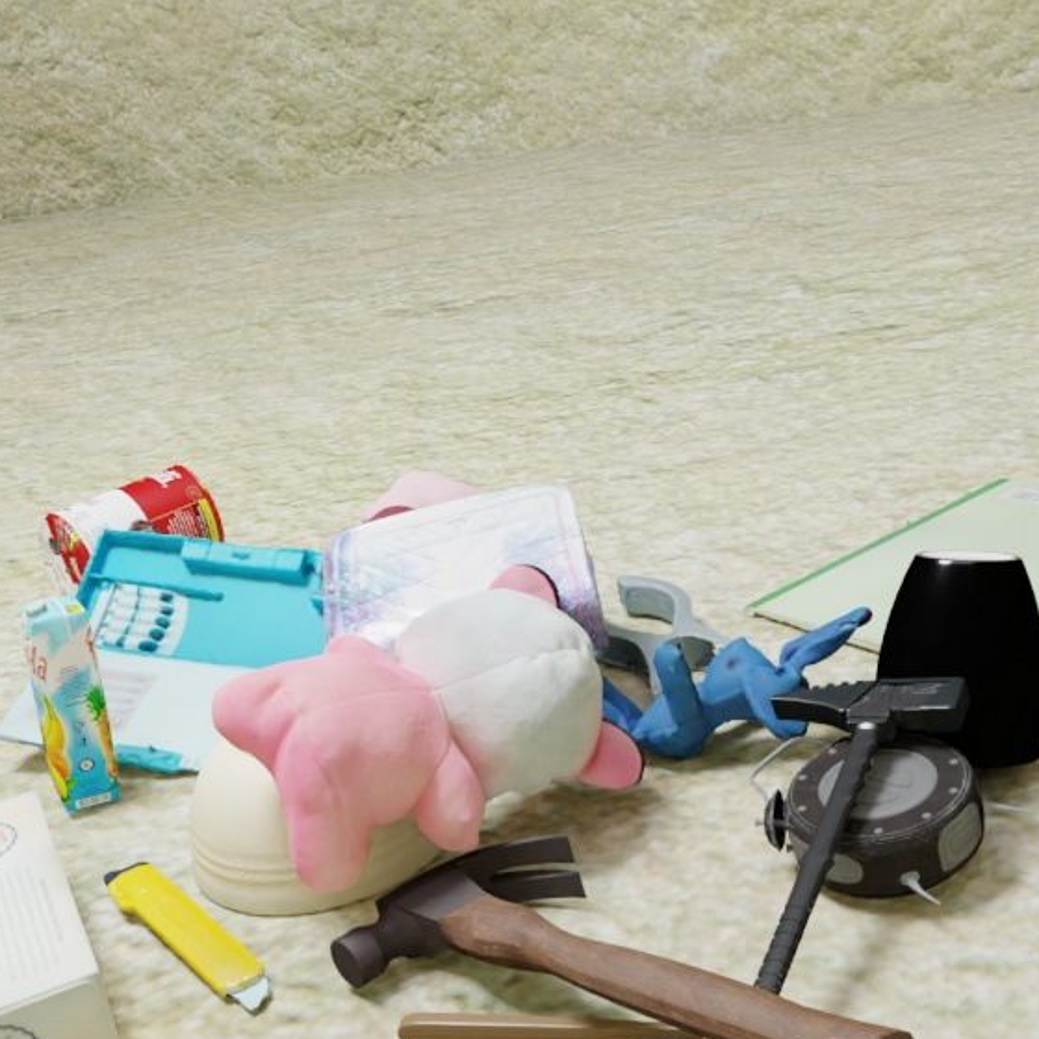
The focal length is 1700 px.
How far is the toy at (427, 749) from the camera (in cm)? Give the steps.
Edge pixels: (277, 795), (597, 667)
Real span: about 17.4 cm
Span in the image = sqrt((597 - 277)^2 + (795 - 667)^2) = 345 px
Distance = focal length * real span / span in the image = 1700 * 17.4 / 345 = 85.7 cm
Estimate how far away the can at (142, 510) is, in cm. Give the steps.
Edge pixels: (42, 555), (213, 499)
Real span: about 14.0 cm
Span in the image = sqrt((213 - 42)^2 + (555 - 499)^2) = 180 px
Distance = focal length * real span / span in the image = 1700 * 14.0 / 180 = 132.2 cm
